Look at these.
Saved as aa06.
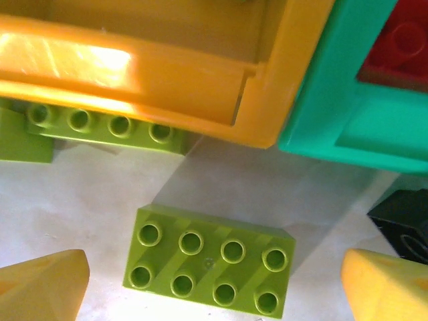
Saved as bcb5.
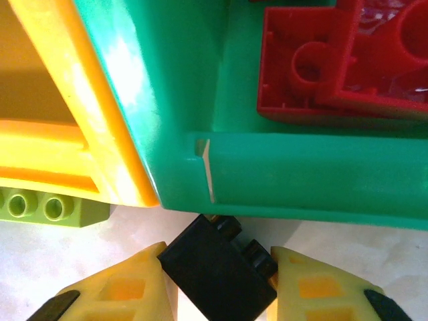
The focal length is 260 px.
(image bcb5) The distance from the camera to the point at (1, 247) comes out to 127 mm.
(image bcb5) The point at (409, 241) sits 94 mm from the camera.
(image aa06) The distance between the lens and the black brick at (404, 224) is 96 mm.
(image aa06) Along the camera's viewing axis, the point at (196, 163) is 123 mm out.
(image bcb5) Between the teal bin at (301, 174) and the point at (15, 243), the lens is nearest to the teal bin at (301, 174).
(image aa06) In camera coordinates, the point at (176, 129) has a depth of 103 mm.
